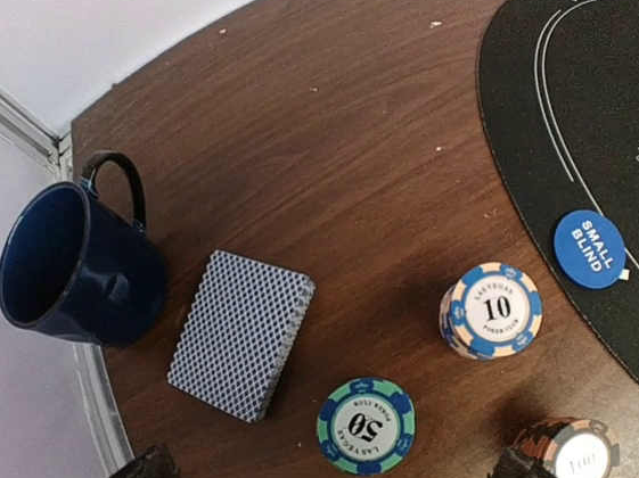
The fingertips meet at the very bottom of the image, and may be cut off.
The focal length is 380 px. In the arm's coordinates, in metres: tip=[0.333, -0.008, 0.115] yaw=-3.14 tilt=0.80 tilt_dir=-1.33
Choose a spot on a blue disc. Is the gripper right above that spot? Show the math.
Blue disc: at (588, 241)
Where the gripper would land: (373, 448)
Offset right in the picture ≈ 0.128 m
Offset up in the picture ≈ 0.103 m
Picture right, in the arm's axes = (cos(yaw), sin(yaw)) = (cos(-3.14), sin(-3.14)) = (-1.000, -0.002)
Picture up, in the arm's axes = (-sin(yaw), cos(yaw)) = (0.002, -1.000)
Move = offset right · picture right + offset up · picture up = 0.128 · (-1.000, -0.002) + 0.103 · (0.002, -1.000) = (-0.128, -0.103) m
Target = tip + move = (0.333, -0.008) + (-0.128, -0.103) = (0.205, -0.111) m
Distance to move = √((-0.128)² + (-0.103)²) = 0.164 m
Lined up (within 0.02 m)? 0.164 ≥ 0.02, so no
